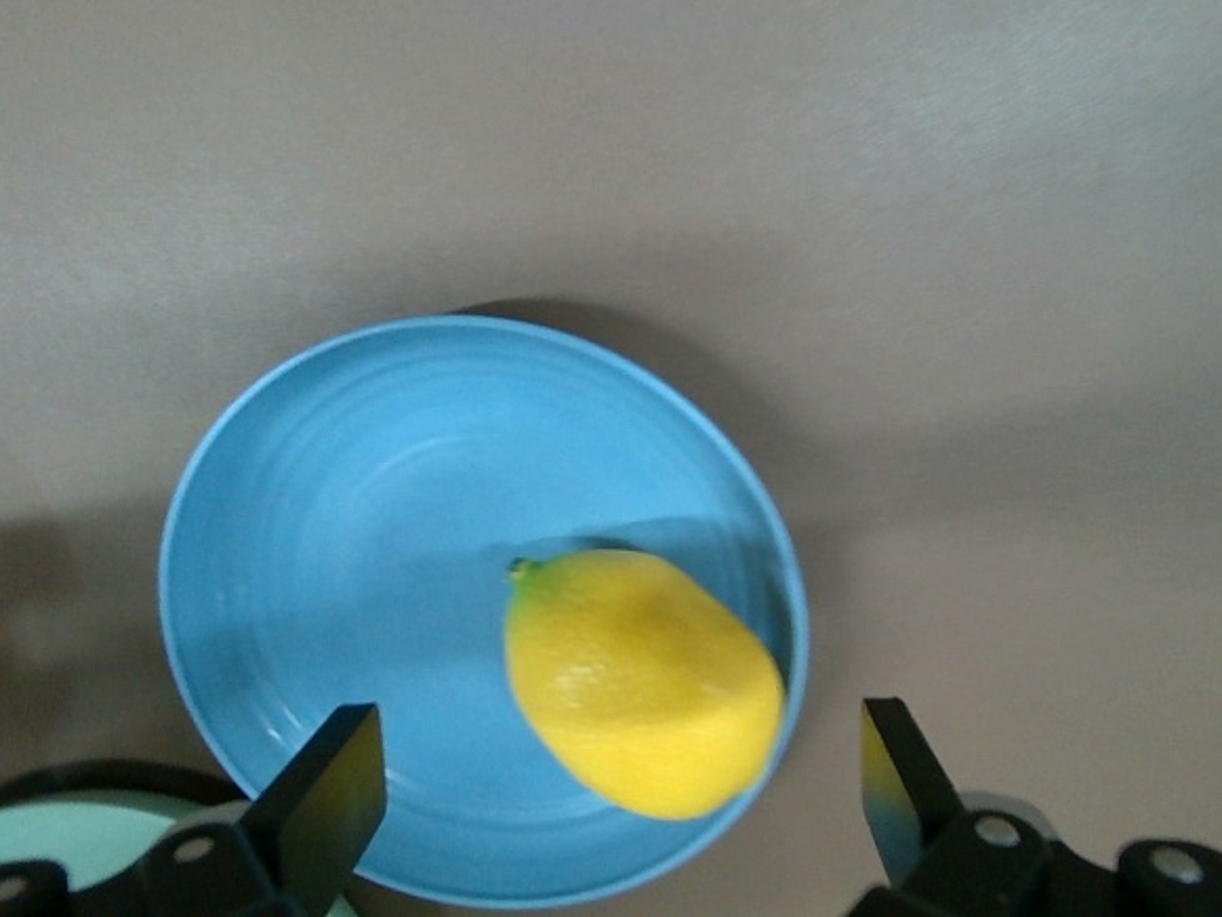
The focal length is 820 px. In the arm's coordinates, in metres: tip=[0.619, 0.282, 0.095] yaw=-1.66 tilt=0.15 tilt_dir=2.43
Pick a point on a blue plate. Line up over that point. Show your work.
Blue plate: pixel (358, 541)
Going straight down, the gripper lands at: (652, 592)
Error right in the picture: about -0.098 m
Error up in the picture: about -0.002 m
Picture right, in the arm's axes = (cos(yaw), sin(yaw)) = (cos(-1.66), sin(-1.66)) = (-0.089, -0.996)
Picture up, in the arm's axes = (-sin(yaw), cos(yaw)) = (0.996, -0.089)
Move = error right * picture right + error up * picture up = -0.098 * (-0.089, -0.996) + (-0.002) * (0.996, -0.089) = (0.007, 0.098) m
Goal = tip + move = (0.619, 0.282) + (0.007, 0.098) = (0.626, 0.380) m
Distance to move = sqrt(0.007^2 + 0.098^2) = 0.098 m
Lined up before moving (within 0.02 m)? 0.098 >= 0.02, so no
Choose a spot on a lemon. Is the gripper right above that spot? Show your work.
Lemon: pixel (642, 684)
Going straight down, the gripper lands at: (652, 592)
Error right in the picture: about -0.001 m
Error up in the picture: about -0.017 m
Picture right, in the arm's axes = (cos(yaw), sin(yaw)) = (cos(-1.66), sin(-1.66)) = (-0.089, -0.996)
Picture up, in the arm's axes = (-sin(yaw), cos(yaw)) = (0.996, -0.089)
Move = error right * picture right + error up * picture up = -0.001 * (-0.089, -0.996) + (-0.017) * (0.996, -0.089) = (-0.017, 0.003) m
Goal = tip + move = (0.619, 0.282) + (-0.017, 0.003) = (0.602, 0.285) m
Distance to move = sqrt((-0.017)^2 + 0.003^2) = 0.017 m
Lined up (within 0.02 m)? 0.017 < 0.02, so yes
